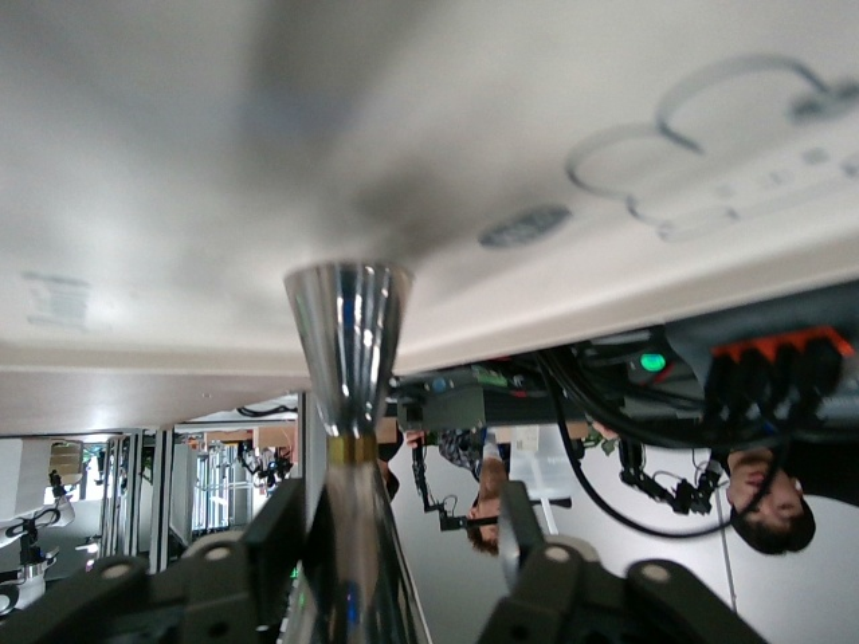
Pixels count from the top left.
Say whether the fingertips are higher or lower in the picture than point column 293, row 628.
Higher.
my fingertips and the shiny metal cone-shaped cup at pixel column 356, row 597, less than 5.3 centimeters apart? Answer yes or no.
Yes.
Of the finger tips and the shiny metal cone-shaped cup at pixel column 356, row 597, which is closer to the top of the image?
The finger tips.
